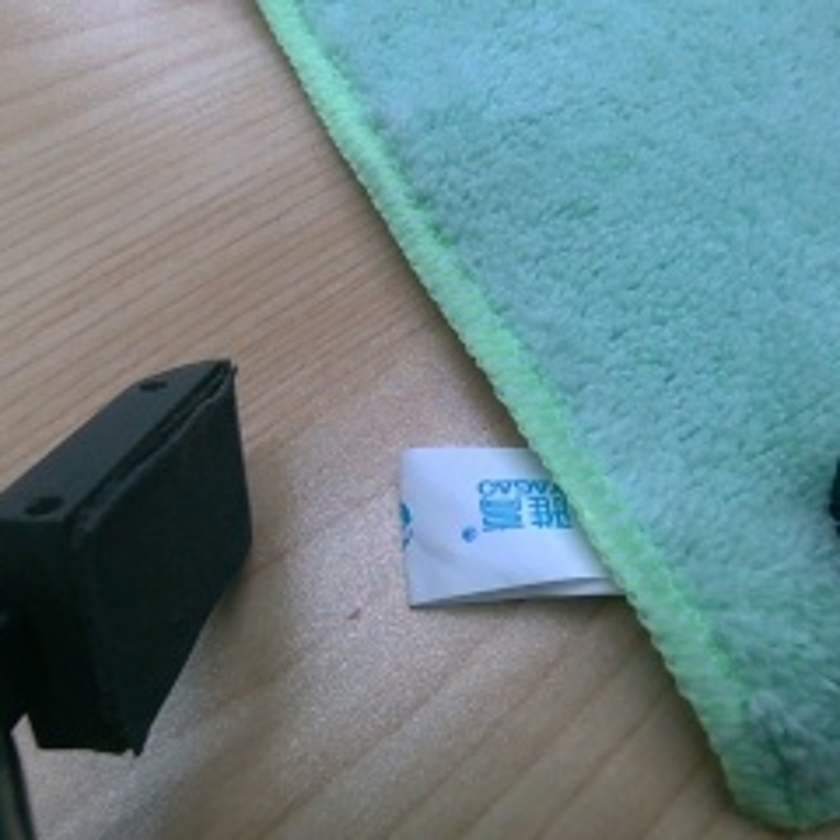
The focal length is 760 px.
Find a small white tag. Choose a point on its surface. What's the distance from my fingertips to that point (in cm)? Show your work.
Where the fingertips would meet: at (527, 387), depth ≈ 10.8 cm
Small white tag: at (495, 547), depth ≈ 9.8 cm
Forward = object depth - fingertip depth = 9.8 - 10.8 = -1.0 cm
Right of the fingertips ≈ -0.5 cm
Down from the fingertips ≈ 2.1 cm
Straight-line distance = sqrt(forward^2 + right^2 + down^2) = sqrt((-1.0)^2 + (-0.5)^2 + 2.1^2) = 2.4 cm
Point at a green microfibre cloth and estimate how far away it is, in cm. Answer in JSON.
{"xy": [722, 201], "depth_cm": 11.4}
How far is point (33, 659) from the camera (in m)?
0.065
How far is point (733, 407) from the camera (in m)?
0.098
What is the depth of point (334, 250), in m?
0.121
